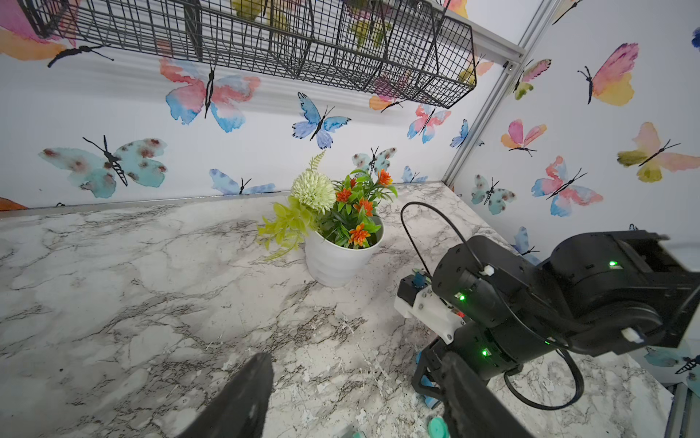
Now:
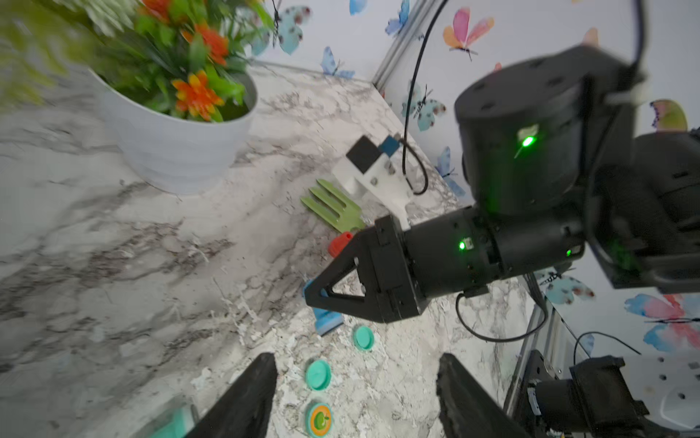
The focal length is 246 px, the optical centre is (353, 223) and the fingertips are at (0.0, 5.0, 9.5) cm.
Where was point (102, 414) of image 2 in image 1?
[314, 427]
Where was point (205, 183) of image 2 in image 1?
[348, 279]
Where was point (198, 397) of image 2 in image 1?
[360, 429]
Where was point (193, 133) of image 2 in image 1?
[354, 254]
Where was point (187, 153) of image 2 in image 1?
[345, 263]
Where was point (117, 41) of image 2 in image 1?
[325, 215]
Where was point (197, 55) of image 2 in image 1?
[361, 215]
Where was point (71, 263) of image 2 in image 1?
[290, 332]
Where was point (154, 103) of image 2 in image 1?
[337, 241]
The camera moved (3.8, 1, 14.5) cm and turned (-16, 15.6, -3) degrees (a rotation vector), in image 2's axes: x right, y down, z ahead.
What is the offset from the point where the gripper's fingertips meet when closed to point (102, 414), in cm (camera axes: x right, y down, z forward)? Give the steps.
Match in image 1: (314, 427)
Lens distortion: small
Corrected for the turn = (314, 427) rotated by (16, -15.6, 3) degrees = (245, 338)
Disparity in x = 245 - 102 = 143 px
Pixels from centre = 245 - 353 = -108 px
Depth = (focal length * move right - pixels from centre * move ahead) / disparity = (246 * 3.8 - (-108) * 14.5) / 143 = (934.8 - (-1566)) / 143 = 2500.8 / 143 = 17.5 cm
Right of the camera ~ -18.0 cm
Down from the camera ~ 12.7 cm
From the fingertips = (right, down, depth) - fingertips = (-18.0, 12.7, 17.5) - (0.0, 5.0, 9.5) = (-18.0, 7.7, 8.0) cm
Between the fingers? no
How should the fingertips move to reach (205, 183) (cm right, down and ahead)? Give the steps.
Match in image 1: (348, 279)
Lens distortion: small
Corrected for the turn = (348, 279) rotated by (16, -15.6, 3) degrees = (278, 208)
Disparity in x = 278 - 205 = 73 px
Pixels from centre = 278 - 353 = -75 px
Depth = (focal length * move right - pixels from centre * move ahead) / disparity = (246 * 3.8 - (-75) * 14.5) / 73 = (934.8 - (-1087.5)) / 73 = 2022.3 / 73 = 27.7 cm
Right of the camera ~ -16.7 cm
Down from the camera ~ -4.2 cm
From the fingertips = (right, down, depth) - fingertips = (-16.7, -4.2, 27.7) - (0.0, 5.0, 9.5) = (-16.7, -9.2, 18.2) cm
Between the fingers? no
